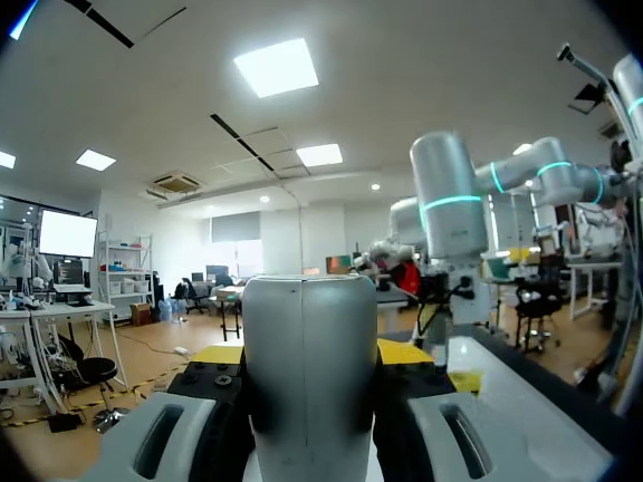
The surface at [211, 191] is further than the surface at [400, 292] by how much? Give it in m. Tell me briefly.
2.5 m farther.
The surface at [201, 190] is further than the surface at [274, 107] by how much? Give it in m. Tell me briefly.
2.1 m farther.
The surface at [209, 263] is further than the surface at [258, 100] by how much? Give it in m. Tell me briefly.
3.1 m farther.
